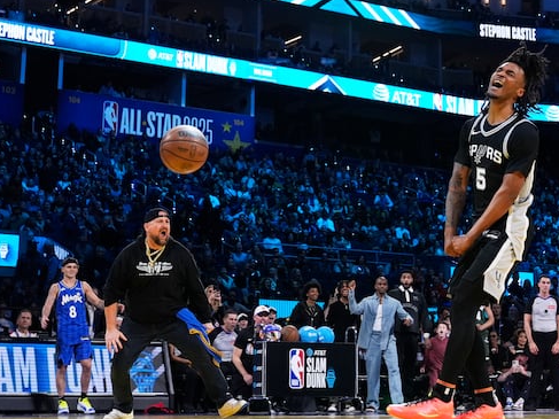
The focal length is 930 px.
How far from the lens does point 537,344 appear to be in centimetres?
1379

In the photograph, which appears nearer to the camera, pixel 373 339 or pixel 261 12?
pixel 373 339

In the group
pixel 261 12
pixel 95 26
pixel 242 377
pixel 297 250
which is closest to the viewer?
pixel 242 377

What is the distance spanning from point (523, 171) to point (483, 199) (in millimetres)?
351

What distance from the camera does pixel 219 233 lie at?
73.8 feet

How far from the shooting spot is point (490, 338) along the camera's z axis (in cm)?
1624

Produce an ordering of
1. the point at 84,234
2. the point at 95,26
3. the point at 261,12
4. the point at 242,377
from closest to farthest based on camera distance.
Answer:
1. the point at 242,377
2. the point at 84,234
3. the point at 95,26
4. the point at 261,12

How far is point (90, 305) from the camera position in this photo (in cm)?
1341

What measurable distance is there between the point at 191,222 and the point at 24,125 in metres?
8.81

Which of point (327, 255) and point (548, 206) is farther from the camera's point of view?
point (548, 206)

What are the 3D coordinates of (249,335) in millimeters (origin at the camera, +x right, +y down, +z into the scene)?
(-427, 1807, 13391)

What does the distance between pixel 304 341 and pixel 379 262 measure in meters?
11.8

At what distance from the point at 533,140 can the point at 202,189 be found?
21165mm

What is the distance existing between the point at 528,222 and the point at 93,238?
15771 mm

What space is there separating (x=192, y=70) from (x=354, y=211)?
8.12 meters

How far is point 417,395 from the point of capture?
1531 cm

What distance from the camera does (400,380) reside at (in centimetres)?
1355

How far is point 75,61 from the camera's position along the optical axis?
33.1 meters

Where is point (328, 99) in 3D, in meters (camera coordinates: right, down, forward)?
(2.00, -4.47, 37.81)

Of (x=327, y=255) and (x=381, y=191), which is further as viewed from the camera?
(x=381, y=191)

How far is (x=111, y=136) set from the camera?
95.4 feet

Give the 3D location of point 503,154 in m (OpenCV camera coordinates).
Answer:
(1.37, -0.34, 5.70)

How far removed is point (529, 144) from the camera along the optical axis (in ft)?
18.5
